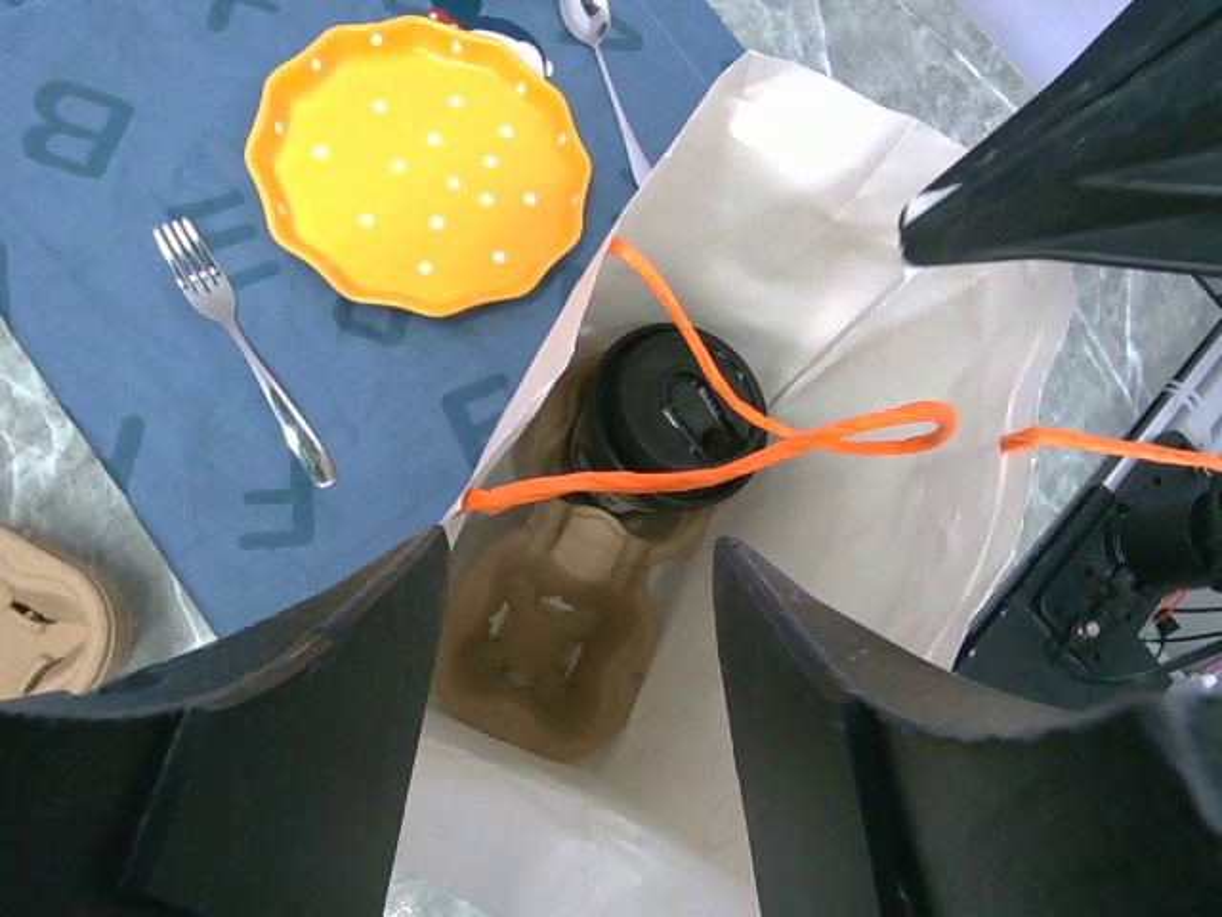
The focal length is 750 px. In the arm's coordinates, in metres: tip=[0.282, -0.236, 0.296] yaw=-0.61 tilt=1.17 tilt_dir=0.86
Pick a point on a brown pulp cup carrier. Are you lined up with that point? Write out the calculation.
Brown pulp cup carrier: pixel (65, 629)
Going straight down, the gripper lands at: (476, 627)
Gap right in the picture ≈ -0.184 m
Gap up in the picture ≈ -0.008 m
Picture right, in the arm's axes = (cos(yaw), sin(yaw)) = (cos(-0.61), sin(-0.61)) = (0.820, -0.573)
Picture up, in the arm's axes = (-sin(yaw), cos(yaw)) = (0.573, 0.820)
Move = gap right × picture right + gap up × picture up = -0.184 × (0.820, -0.573) + (-0.008) × (0.573, 0.820) = (-0.155, 0.099) m
Target = tip + move = (0.282, -0.236) + (-0.155, 0.099) = (0.127, -0.137) m
Distance to move = √((-0.155)² + 0.099²) = 0.184 m
Lined up (within 0.02 m)? 0.184 ≥ 0.02, so no
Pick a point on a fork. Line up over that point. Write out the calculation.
Fork: pixel (201, 277)
Going straight down, the gripper lands at: (476, 627)
Gap right in the picture ≈ -0.163 m
Gap up in the picture ≈ 0.185 m
Picture right, in the arm's axes = (cos(yaw), sin(yaw)) = (cos(-0.61), sin(-0.61)) = (0.820, -0.573)
Picture up, in the arm's axes = (-sin(yaw), cos(yaw)) = (0.573, 0.820)
Move = gap right × picture right + gap up × picture up = -0.163 × (0.820, -0.573) + 0.185 × (0.573, 0.820) = (-0.028, 0.245) m
Target = tip + move = (0.282, -0.236) + (-0.028, 0.245) = (0.254, 0.009) m
Distance to move = √((-0.028)² + 0.245²) = 0.247 m
Already lined up (within 0.02 m)? 0.247 ≥ 0.02, so no
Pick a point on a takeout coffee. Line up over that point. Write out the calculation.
Takeout coffee: pixel (655, 415)
Going straight down, the gripper lands at: (476, 627)
Gap right in the picture ≈ 0.063 m
Gap up in the picture ≈ 0.086 m
Picture right, in the arm's axes = (cos(yaw), sin(yaw)) = (cos(-0.61), sin(-0.61)) = (0.820, -0.573)
Picture up, in the arm's axes = (-sin(yaw), cos(yaw)) = (0.573, 0.820)
Move = gap right × picture right + gap up × picture up = 0.063 × (0.820, -0.573) + 0.086 × (0.573, 0.820) = (0.101, 0.034) m
Target = tip + move = (0.282, -0.236) + (0.101, 0.034) = (0.383, -0.202) m
Distance to move = √(0.101² + 0.034²) = 0.107 m
Already lined up (within 0.02 m)? 0.107 ≥ 0.02, so no
